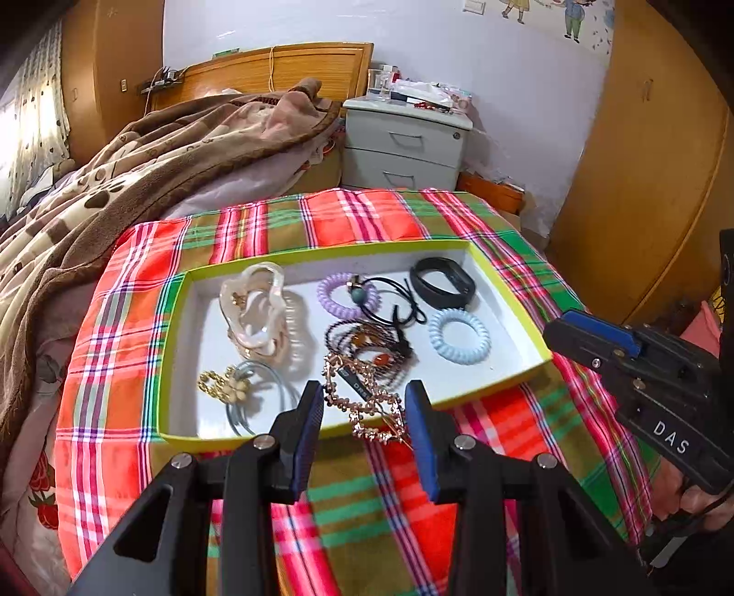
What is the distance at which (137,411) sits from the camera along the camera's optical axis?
15.5 cm

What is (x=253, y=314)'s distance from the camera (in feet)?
0.741

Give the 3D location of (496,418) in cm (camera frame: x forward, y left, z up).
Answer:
(18.6, -10.0, -7.7)

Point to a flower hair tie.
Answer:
(234,389)

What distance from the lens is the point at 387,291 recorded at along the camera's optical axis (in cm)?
25.6

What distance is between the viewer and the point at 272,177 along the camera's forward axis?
56.5 cm

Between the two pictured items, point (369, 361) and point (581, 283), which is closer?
point (369, 361)

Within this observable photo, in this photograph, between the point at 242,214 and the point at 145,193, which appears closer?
the point at 242,214

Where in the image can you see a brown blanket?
[114, 183]

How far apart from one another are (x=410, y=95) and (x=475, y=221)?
768 millimetres

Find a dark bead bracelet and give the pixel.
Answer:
[367, 341]

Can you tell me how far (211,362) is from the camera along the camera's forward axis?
192 mm

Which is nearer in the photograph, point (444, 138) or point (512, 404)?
point (512, 404)

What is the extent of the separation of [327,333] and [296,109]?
804 millimetres

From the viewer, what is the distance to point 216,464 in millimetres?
70

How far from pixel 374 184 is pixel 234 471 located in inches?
37.92

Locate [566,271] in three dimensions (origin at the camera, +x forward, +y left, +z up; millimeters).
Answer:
(1032, -929, 203)

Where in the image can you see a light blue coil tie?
[459, 335]

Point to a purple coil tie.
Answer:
[341,298]

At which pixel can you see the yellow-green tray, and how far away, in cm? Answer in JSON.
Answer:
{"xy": [499, 387], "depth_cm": 18.2}

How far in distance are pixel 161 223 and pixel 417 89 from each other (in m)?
0.962

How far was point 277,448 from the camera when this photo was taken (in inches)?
2.98

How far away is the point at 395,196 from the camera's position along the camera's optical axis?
37.5cm
